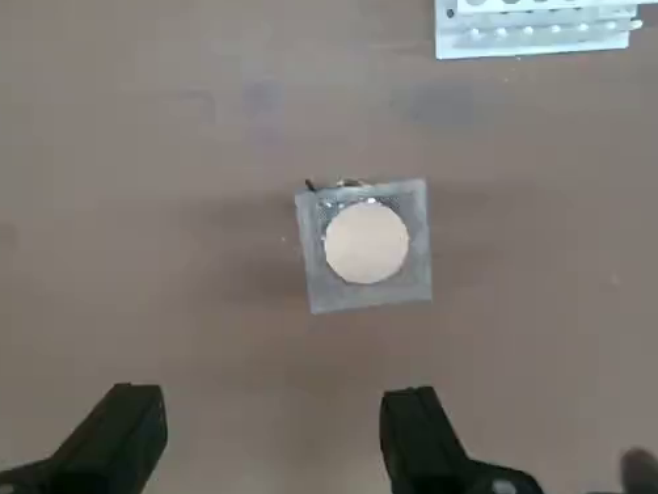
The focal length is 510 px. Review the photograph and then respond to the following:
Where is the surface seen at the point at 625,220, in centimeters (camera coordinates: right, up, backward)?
(36.9, 3.3, -64.1)

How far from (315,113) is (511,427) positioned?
0.500 metres

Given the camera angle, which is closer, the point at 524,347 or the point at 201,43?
the point at 201,43

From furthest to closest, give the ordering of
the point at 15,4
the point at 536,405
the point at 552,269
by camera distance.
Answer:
the point at 536,405, the point at 552,269, the point at 15,4

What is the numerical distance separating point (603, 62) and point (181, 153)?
50.7 cm

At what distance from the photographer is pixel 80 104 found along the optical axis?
58.1 cm

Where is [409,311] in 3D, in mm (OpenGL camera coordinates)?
(103, -83, -662)

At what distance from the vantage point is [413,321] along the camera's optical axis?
0.666 metres

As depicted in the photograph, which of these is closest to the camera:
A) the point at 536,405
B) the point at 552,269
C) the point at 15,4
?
the point at 15,4

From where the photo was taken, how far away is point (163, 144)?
59.6cm

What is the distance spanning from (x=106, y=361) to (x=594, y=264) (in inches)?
25.36

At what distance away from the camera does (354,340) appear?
66.9cm

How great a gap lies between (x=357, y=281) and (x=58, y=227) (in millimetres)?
384

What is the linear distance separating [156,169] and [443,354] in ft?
1.431

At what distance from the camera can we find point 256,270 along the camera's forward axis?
0.640 m

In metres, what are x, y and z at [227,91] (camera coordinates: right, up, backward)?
(-0.119, 0.183, -0.584)

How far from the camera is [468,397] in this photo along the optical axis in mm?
696

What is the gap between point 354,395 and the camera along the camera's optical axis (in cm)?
68.9

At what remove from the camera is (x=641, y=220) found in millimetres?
642

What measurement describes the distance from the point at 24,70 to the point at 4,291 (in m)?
0.278

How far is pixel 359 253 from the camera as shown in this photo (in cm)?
50.5

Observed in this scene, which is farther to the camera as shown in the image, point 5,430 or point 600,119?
point 5,430

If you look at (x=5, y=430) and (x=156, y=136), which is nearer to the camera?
(x=156, y=136)
